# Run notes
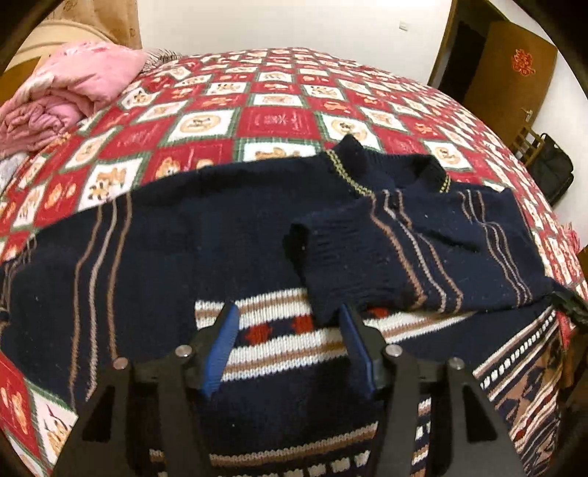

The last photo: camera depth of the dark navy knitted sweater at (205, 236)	5.7 inches.
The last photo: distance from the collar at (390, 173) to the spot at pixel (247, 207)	6.2 inches.
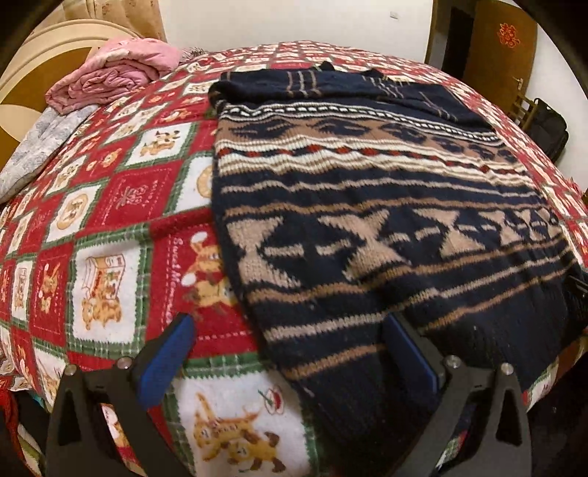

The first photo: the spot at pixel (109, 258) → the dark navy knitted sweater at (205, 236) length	3.1 inches.
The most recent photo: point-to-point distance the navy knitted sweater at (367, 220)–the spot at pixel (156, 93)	22.8 inches.
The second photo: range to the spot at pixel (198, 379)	4.3 inches.
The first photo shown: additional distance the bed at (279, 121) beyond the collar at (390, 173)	1.8 inches.
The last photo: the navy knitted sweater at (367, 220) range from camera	5.8 inches.
